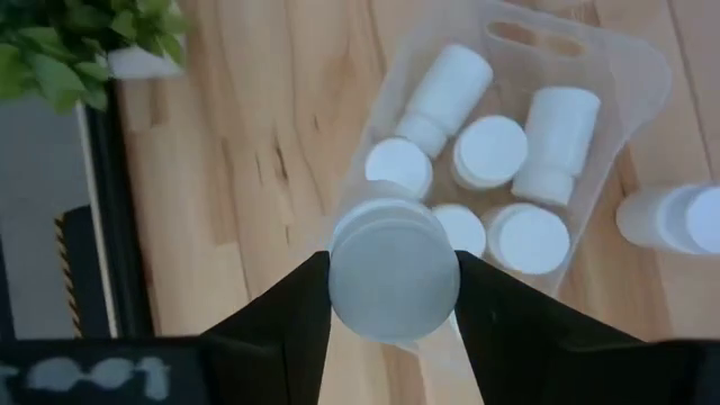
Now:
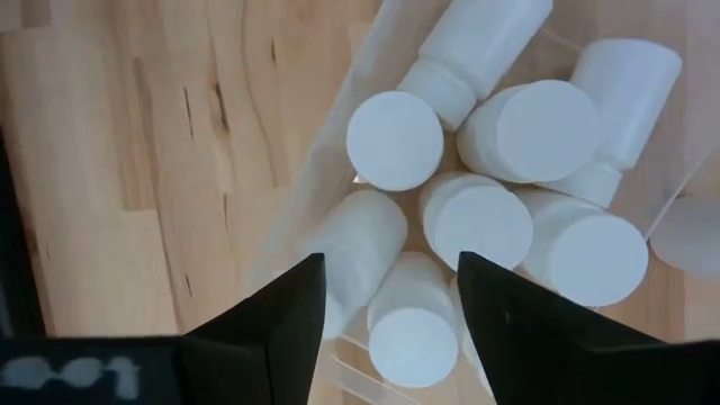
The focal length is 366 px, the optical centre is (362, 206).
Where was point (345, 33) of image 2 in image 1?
[365, 103]
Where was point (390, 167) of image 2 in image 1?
[396, 184]
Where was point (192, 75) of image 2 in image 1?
[261, 144]
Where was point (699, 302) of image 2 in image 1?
[672, 279]
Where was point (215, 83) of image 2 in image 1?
[277, 147]
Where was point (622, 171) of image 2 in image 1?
[573, 176]
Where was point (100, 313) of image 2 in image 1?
[196, 325]
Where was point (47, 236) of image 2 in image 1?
[160, 268]
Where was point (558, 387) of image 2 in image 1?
on the gripper
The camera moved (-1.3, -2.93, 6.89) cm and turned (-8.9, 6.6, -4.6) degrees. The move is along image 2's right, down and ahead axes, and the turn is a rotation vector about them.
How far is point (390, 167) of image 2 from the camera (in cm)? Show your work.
Same point in image 1: (396, 184)
Lens distortion: small
Corrected for the turn = (396, 184) rotated by (8.9, -6.6, 4.6) degrees = (358, 127)
Parallax in y = 127 - 167 = -40 px
Pixels from centre = 127 - 206 = -79 px
Depth = (focal length * move down - pixels from centre * move ahead) / parallax = (366 * (-2.93) - (-79) * 6.89) / (-40) = (-1072.38 - (-544.31)) / (-40) = -528.07 / (-40) = 13.2 cm
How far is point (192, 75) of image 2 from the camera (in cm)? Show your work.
Same point in image 1: (261, 144)
Lens distortion: small
Corrected for the turn = (261, 144) rotated by (8.9, -6.6, 4.6) degrees = (217, 69)
Parallax in x = 217 - 192 = 25 px
Pixels from centre = 217 - 362 = -145 px
Depth = (focal length * move right - pixels from centre * move ahead) / parallax = (366 * (-1.3) - (-145) * 6.89) / 25 = (-475.8 - (-999.05)) / 25 = 523.25 / 25 = 20.9 cm
